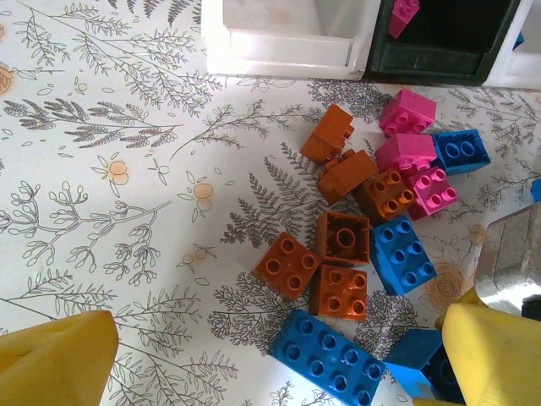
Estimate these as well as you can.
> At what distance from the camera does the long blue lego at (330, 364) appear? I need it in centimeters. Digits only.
19.1
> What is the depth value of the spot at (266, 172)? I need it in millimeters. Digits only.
243
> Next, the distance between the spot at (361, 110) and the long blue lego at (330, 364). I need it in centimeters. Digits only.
20.1
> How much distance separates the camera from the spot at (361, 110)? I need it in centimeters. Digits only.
28.3
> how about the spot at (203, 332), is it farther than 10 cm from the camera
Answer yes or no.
yes
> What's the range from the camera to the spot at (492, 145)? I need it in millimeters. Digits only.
307
